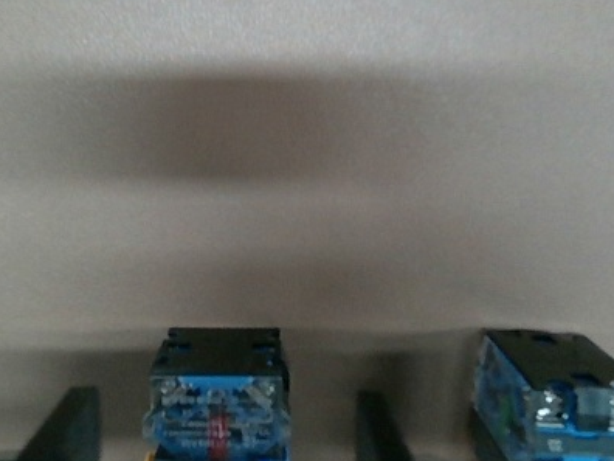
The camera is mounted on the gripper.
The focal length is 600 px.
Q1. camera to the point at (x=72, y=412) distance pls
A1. around 139mm

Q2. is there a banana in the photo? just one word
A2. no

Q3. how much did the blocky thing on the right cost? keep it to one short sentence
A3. i can't tell its price from a photo.

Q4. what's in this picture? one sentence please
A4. two small see-through blue devices with black ends sit on a plain greyish surface, with dark gripper fingers poking in at the bottom edge.

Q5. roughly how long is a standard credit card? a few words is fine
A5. about 8.6 cm

